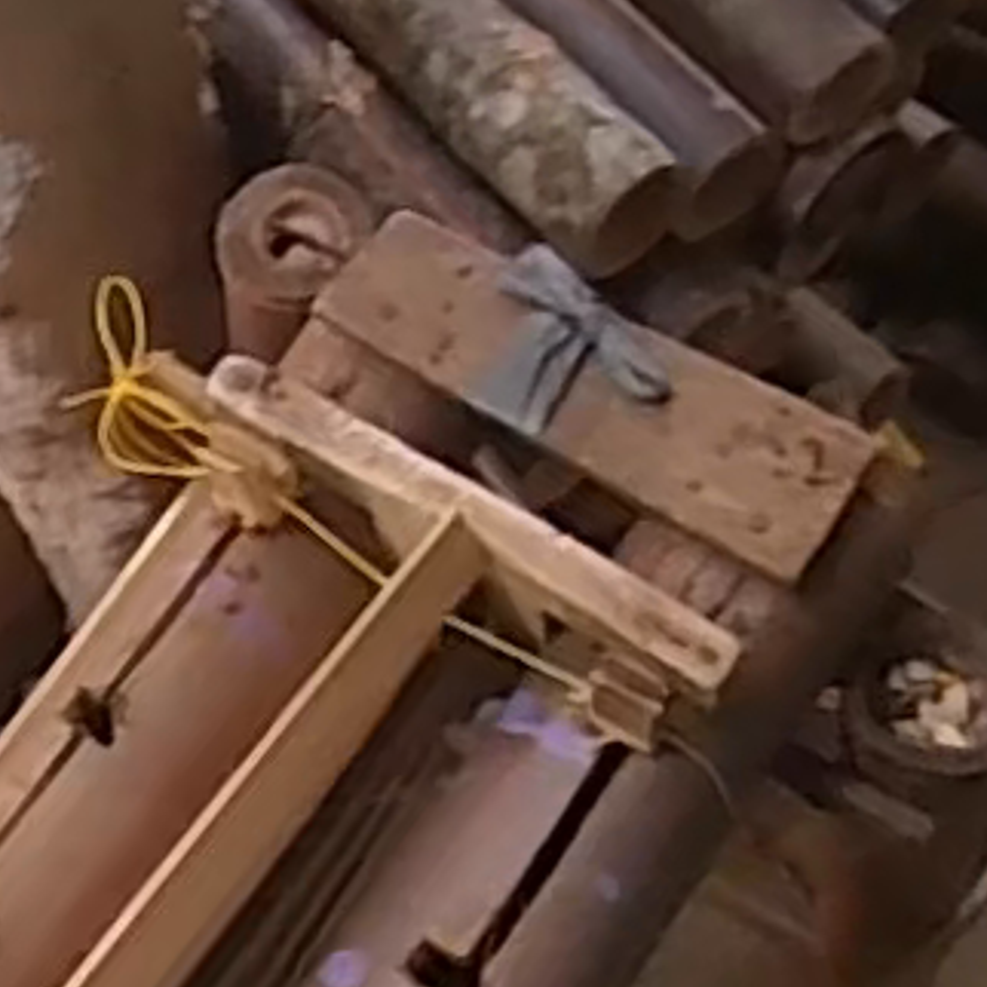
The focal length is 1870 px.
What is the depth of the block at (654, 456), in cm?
60.5
